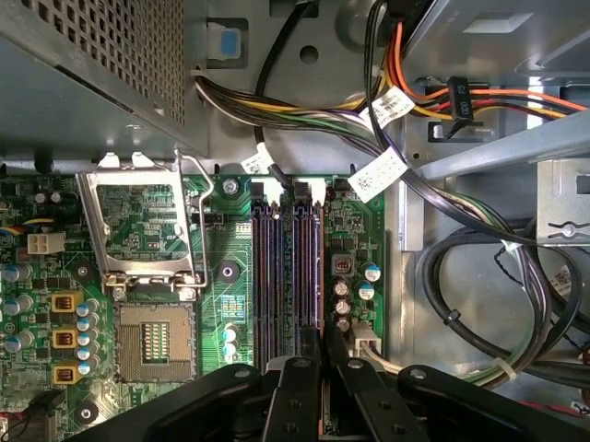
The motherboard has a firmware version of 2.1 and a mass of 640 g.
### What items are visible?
Green circuit board, memory slots, CPU socket, cables, metal case, black gripper.

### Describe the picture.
A black gripper reaches over a green motherboard inside an open metal computer case with bundled cables.

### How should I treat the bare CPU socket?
Gently; don't touch the contacts.

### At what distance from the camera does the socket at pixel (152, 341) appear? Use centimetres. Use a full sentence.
From where the picture was taken, the socket at pixel (152, 341) is about 18.8 centimetres away.

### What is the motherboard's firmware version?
The motherboard's firmware version is 2.1.

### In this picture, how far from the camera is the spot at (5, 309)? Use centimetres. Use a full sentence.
The camera's distance to the spot at (5, 309) comes out to 17.8 centimetres.

